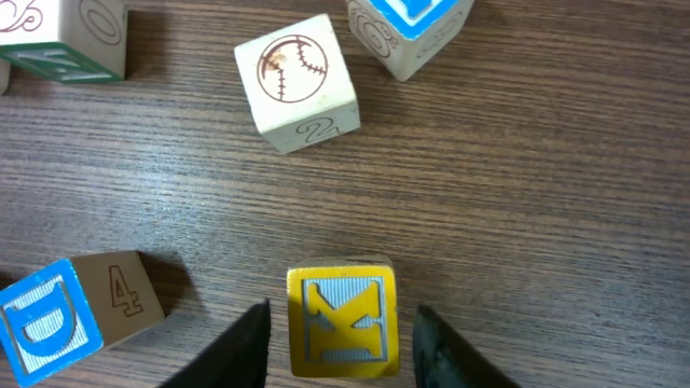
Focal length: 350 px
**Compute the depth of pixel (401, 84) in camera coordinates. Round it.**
13 cm

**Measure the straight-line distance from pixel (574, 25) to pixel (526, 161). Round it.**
5 cm

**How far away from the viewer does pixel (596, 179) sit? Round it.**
12 cm

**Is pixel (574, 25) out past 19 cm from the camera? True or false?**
false

